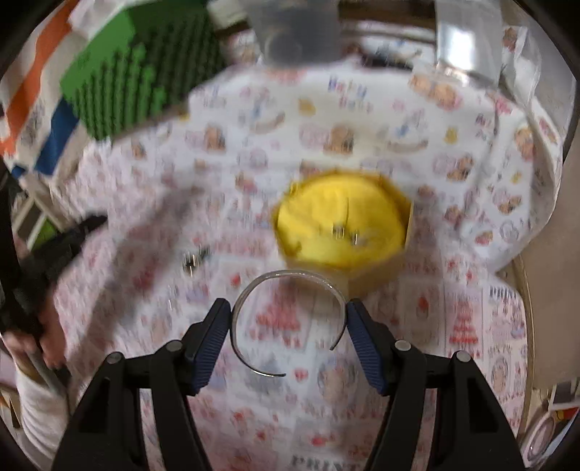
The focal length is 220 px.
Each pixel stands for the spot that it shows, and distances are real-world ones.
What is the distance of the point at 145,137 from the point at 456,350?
0.413 meters

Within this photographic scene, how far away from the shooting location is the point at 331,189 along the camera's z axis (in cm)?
21.4

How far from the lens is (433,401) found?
0.116m

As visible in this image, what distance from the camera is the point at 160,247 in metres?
0.255

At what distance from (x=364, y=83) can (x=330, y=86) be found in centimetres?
2.7

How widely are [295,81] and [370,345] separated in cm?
18.7

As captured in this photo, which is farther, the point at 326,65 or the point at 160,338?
the point at 160,338

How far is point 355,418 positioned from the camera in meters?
0.121

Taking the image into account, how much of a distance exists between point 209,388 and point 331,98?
0.262m

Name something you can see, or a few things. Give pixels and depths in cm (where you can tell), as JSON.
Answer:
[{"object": "open silver bangle", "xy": [286, 286]}, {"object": "brown cardboard box", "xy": [370, 277], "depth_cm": 15.4}]

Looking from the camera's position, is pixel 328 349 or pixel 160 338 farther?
pixel 160 338

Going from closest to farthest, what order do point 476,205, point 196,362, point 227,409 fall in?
point 196,362, point 227,409, point 476,205

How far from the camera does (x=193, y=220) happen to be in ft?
0.889

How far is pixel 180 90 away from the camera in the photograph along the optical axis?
6.47 inches

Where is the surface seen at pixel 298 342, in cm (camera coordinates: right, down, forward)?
(0.8, 7.9, 16.7)

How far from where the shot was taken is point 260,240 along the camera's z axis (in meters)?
0.234

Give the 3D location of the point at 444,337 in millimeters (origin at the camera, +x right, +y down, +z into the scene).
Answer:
(136, 81, 146)

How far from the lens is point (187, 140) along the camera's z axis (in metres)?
0.219
